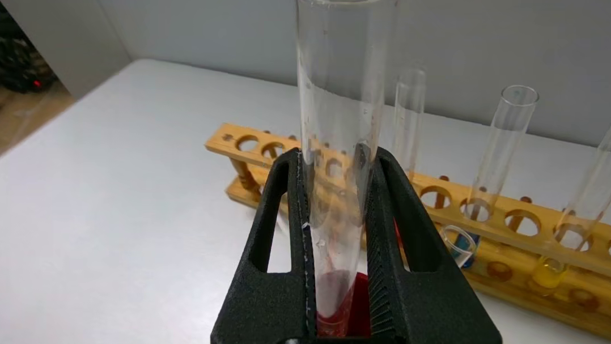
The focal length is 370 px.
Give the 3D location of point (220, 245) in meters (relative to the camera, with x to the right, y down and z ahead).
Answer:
(-0.088, 0.075, 0.379)

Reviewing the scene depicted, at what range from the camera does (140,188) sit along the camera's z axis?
0.454m

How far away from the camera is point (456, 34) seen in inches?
15.47

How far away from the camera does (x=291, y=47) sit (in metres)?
0.523

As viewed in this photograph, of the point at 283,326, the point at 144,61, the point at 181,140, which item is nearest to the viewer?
the point at 283,326

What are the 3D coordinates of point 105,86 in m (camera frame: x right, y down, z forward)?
(-0.359, -0.153, 0.656)

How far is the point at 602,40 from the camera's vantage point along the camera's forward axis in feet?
1.084

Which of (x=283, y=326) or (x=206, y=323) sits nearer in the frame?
(x=283, y=326)

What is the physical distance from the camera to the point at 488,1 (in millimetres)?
355

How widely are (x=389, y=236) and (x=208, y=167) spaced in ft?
1.292

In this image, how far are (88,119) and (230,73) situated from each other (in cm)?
23.8

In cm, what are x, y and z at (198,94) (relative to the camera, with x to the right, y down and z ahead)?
(-17.2, -12.4, 59.1)

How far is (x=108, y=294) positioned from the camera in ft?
1.164

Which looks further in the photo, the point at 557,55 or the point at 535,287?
the point at 557,55

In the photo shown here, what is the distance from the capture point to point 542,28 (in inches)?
13.65

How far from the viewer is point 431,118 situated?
0.470 metres

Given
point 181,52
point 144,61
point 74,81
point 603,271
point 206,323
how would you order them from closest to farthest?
1. point 603,271
2. point 206,323
3. point 181,52
4. point 144,61
5. point 74,81

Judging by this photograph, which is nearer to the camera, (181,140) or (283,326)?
(283,326)

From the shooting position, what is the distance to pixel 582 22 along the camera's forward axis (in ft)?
1.078

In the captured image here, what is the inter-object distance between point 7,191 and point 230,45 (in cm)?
37.1

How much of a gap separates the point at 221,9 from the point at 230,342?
0.541 metres

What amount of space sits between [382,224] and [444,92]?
39.0 centimetres

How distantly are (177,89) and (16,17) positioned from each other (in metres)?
0.565
